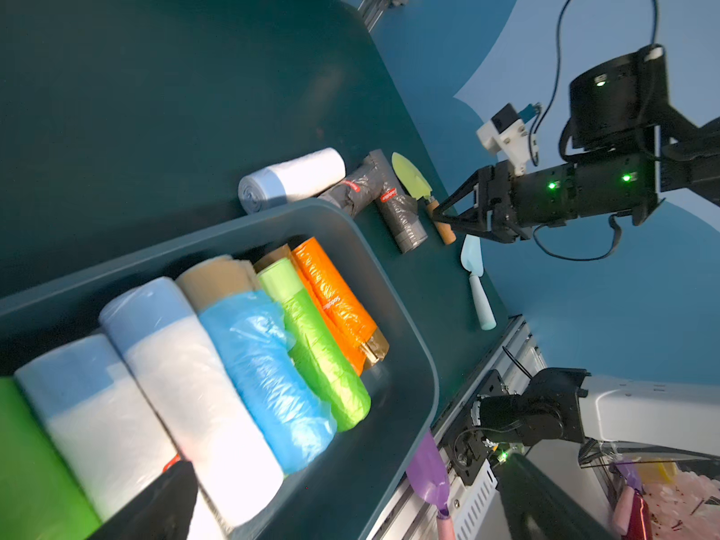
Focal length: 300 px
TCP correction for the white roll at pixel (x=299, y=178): left: 5.3 cm / up: 3.9 cm
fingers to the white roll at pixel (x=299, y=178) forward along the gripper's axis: 29.9 cm
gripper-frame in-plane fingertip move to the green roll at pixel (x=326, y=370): left: 1.6 cm / down: 8.1 cm
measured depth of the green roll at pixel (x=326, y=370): 25.2 cm
